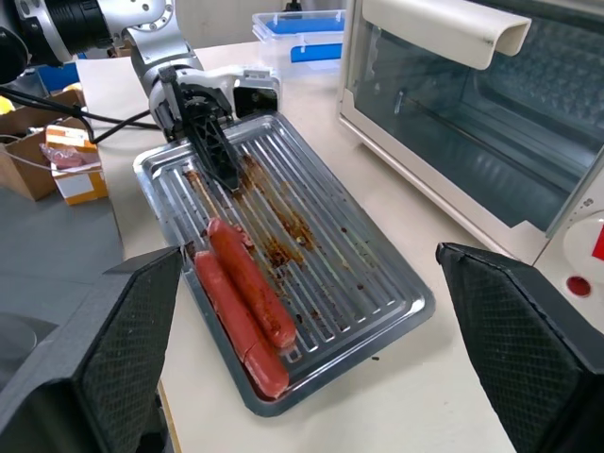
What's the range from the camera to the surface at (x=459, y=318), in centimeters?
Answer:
Approximately 9.2 cm.
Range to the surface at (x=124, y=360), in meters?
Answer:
Maybe 0.066 m.
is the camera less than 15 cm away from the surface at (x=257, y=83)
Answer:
No
